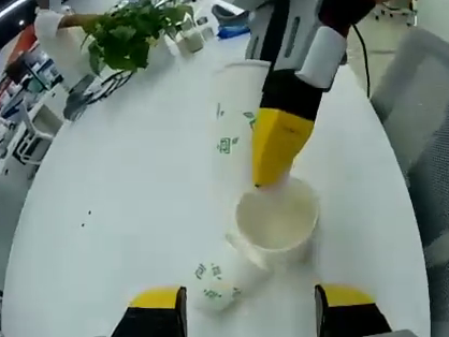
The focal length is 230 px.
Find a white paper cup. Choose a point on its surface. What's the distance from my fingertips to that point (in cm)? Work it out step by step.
Where the fingertips would meet: pixel (243, 270), depth ≈ 12.4 cm
White paper cup: pixel (276, 219), depth ≈ 20.2 cm
Ahead = object depth − fingertip depth = 20.2 − 12.4 = 7.8 cm
Right of the fingertips ≈ 2.9 cm
Down from the fingertips ≈ -1.8 cm
Straight-line distance = √(ahead² + right² + down²) = √(7.8² + 2.9² + (-1.8)²) = 8.5 cm
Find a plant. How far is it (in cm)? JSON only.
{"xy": [126, 32], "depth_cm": 49.2}
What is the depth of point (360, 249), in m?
0.246
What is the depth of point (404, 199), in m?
0.257
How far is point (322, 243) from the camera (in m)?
0.264
